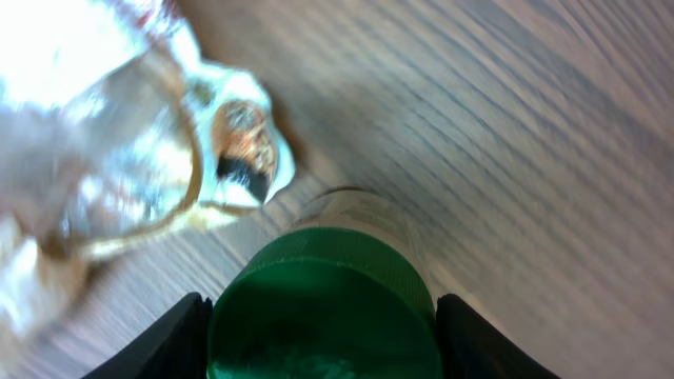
What 3D move, in the hand's own frame, puts the fingertips on the green-lidded jar at (323,312)? Tell me briefly. -> It's 0.002 metres left, 0.015 metres up and 0.015 metres back.
